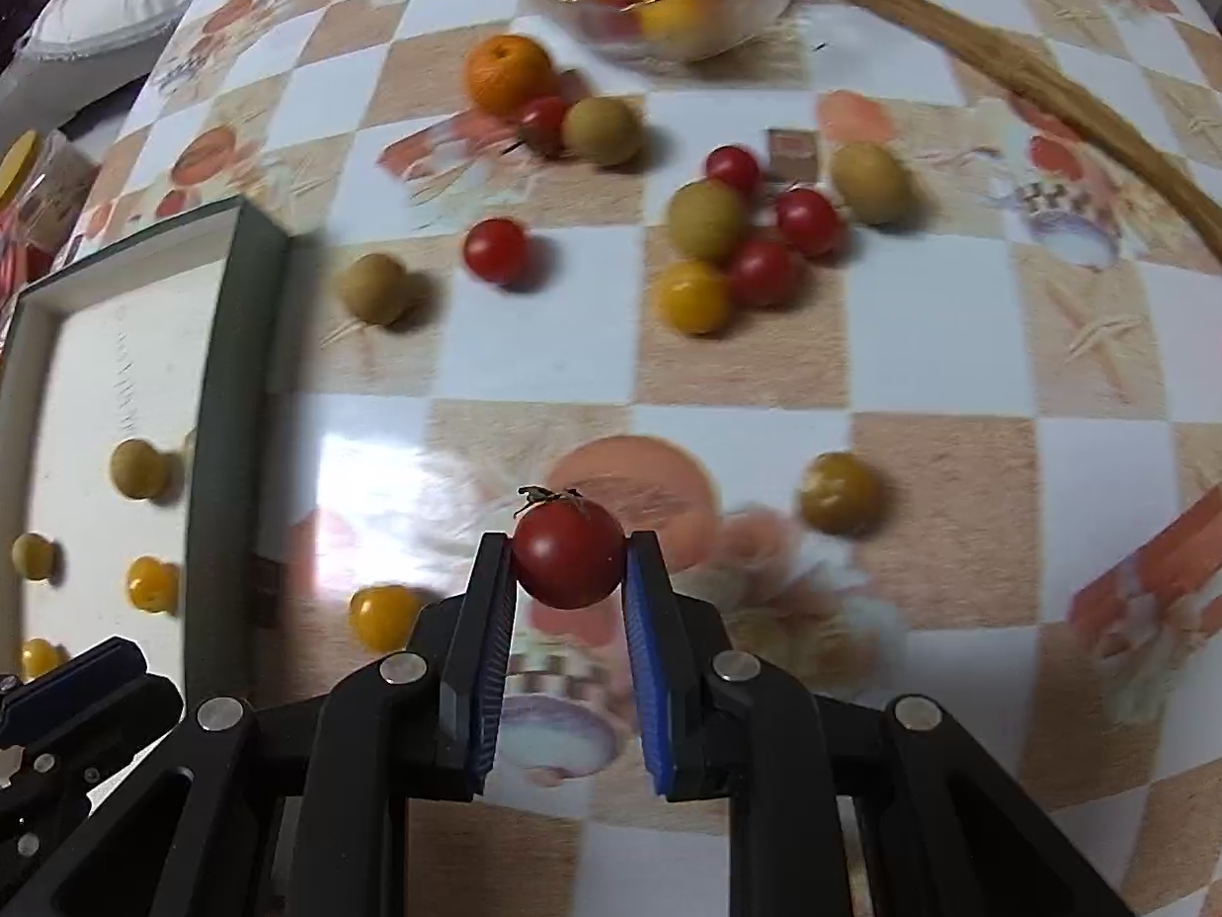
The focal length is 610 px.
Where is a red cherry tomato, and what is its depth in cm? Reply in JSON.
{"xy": [569, 550], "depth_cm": 11.1}
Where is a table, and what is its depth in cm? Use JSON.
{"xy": [737, 370], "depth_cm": 17.6}
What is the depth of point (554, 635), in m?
0.166
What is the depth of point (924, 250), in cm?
17.2
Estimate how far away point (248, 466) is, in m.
0.202
